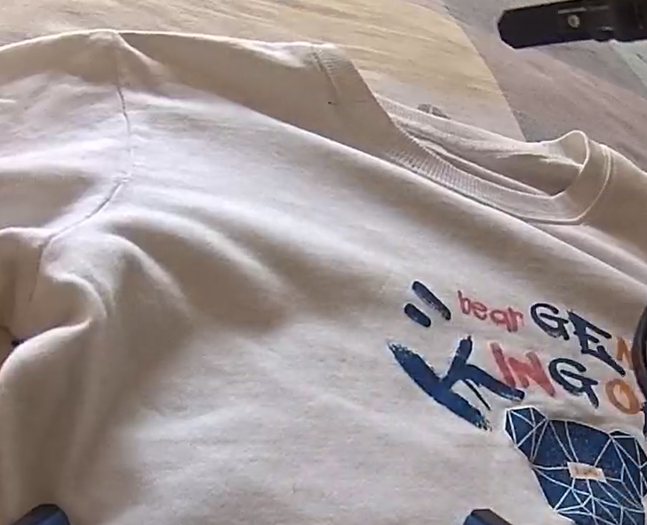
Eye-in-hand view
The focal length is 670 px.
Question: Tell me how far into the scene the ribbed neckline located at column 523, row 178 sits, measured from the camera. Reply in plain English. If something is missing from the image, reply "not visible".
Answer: The range from the camera to the ribbed neckline located at column 523, row 178 is 33.7 centimetres.

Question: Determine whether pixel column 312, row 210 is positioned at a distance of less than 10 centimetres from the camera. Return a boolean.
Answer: false

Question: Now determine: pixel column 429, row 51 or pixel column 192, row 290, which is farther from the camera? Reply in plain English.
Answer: From the camera's viewpoint, the farther of pixel column 429, row 51 and pixel column 192, row 290 is pixel column 429, row 51.

